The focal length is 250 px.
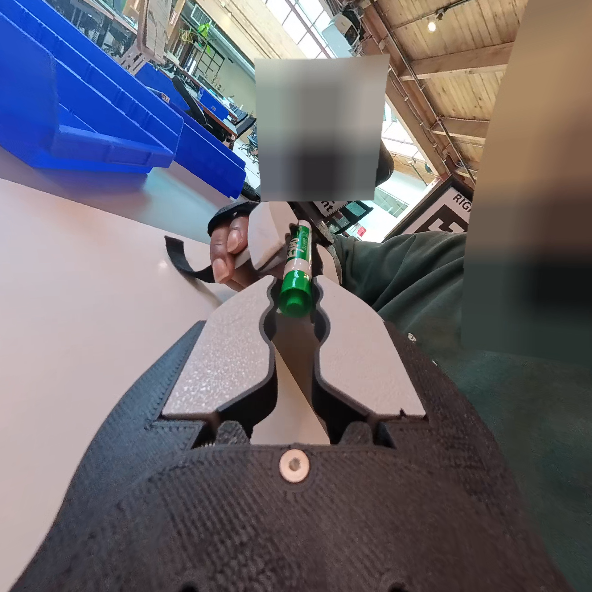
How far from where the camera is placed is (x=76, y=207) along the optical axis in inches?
9.35

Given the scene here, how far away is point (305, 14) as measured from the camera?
175.58 inches

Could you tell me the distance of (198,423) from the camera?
61 mm

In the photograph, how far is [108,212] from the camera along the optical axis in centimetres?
26.5

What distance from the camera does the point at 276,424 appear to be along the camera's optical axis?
20.9 cm

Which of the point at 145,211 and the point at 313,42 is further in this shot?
the point at 313,42

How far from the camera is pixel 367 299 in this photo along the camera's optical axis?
41.7 centimetres

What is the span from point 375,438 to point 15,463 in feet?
0.48

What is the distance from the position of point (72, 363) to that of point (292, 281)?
0.448 feet

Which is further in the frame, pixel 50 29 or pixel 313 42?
pixel 313 42

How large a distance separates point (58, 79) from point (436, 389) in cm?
59.4

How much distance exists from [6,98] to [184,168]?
0.36m

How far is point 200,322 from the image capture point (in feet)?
0.31

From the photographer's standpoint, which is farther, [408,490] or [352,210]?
[352,210]

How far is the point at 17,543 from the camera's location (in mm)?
91

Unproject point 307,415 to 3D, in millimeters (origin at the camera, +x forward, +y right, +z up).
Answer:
(241, 12, -116)

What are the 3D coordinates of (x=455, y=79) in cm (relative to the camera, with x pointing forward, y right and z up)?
(374.7, 240.7, 326.8)

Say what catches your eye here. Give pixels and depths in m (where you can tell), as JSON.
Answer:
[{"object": "green cap", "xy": [294, 293], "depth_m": 0.124}, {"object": "whiteboard", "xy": [80, 288], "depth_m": 0.181}, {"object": "blue bin", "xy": [105, 134]}]
